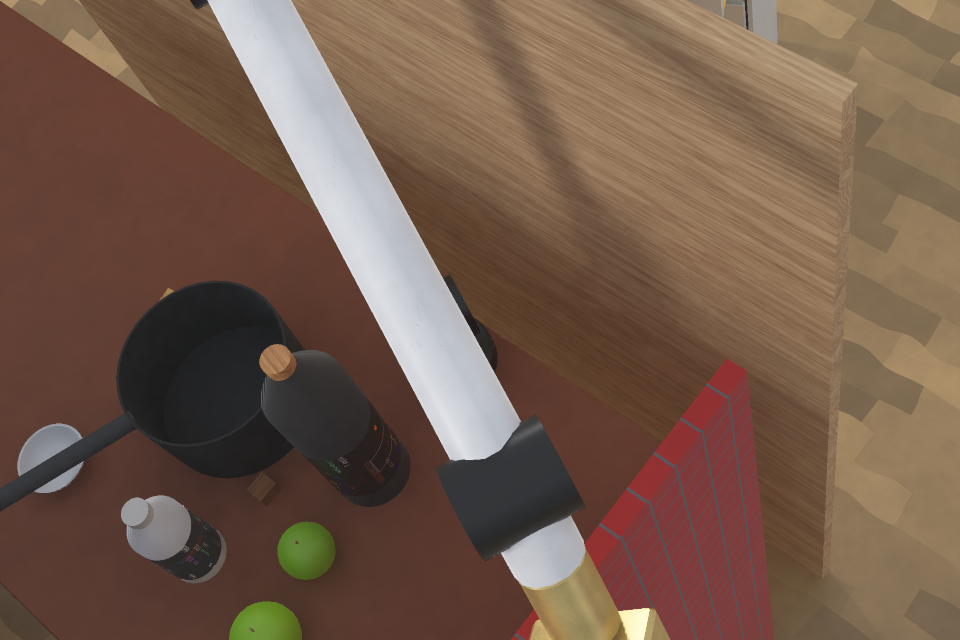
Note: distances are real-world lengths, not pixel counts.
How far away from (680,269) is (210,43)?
0.901 metres

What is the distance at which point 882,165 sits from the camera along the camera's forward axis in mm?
2426

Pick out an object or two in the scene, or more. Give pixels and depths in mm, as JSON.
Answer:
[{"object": "pot", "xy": [190, 386], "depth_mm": 1577}, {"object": "bottle", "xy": [174, 538], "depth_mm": 1370}]

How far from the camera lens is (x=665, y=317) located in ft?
5.214

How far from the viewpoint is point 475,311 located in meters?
2.234

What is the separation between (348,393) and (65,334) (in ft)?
1.802

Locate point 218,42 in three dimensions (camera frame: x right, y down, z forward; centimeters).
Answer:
(-38.4, -40.7, 193.8)

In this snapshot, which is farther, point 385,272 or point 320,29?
point 320,29

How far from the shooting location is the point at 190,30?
1.989 m

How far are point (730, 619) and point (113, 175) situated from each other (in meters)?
0.977

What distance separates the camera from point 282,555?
4.619ft

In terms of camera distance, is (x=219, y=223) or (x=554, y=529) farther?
(x=219, y=223)

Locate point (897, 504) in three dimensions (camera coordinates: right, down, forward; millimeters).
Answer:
(683, 302, 2158)

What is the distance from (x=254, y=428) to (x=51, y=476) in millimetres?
224

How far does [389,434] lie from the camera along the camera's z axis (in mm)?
1404

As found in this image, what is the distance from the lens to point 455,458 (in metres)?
0.901

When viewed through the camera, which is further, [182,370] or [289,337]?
[182,370]

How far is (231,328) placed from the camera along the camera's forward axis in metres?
1.597
